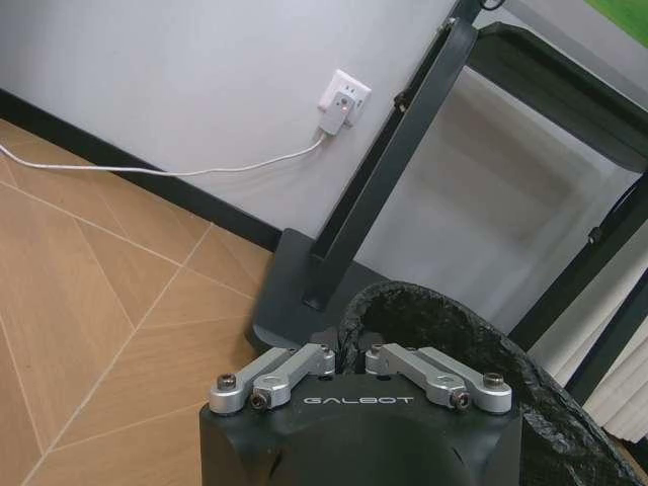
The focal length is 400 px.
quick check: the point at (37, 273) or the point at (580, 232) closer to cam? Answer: point at (37, 273)
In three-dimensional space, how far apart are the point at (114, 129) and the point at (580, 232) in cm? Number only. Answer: 111.3
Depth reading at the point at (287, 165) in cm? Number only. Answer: 90.2
